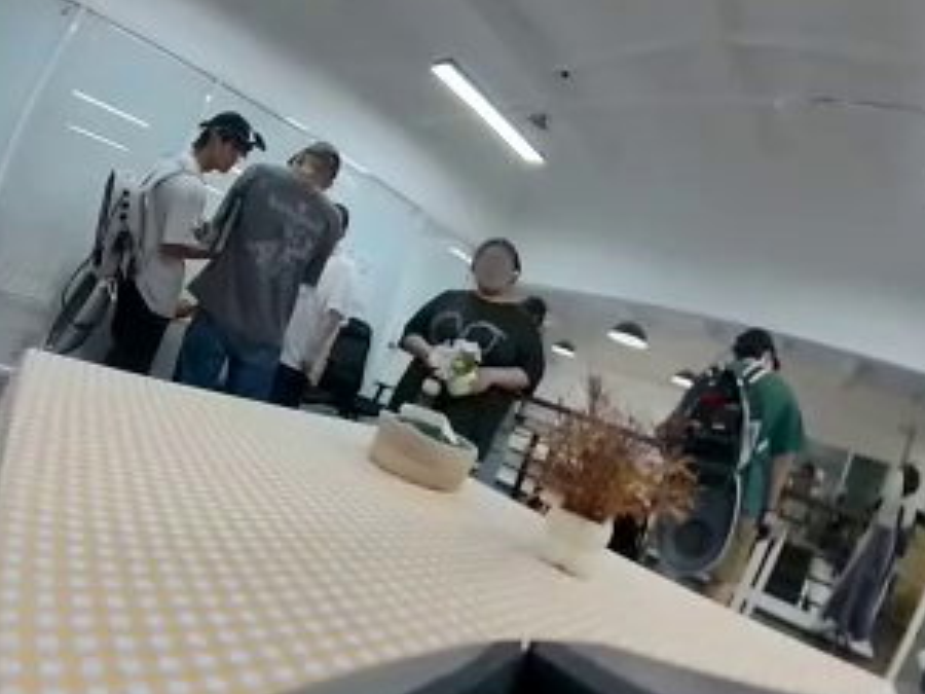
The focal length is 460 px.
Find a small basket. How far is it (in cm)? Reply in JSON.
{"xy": [427, 445], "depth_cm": 76.7}
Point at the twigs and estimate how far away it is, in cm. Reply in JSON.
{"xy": [596, 461], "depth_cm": 57.4}
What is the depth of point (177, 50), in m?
2.208
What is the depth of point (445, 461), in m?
0.780
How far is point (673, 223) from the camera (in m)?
3.845
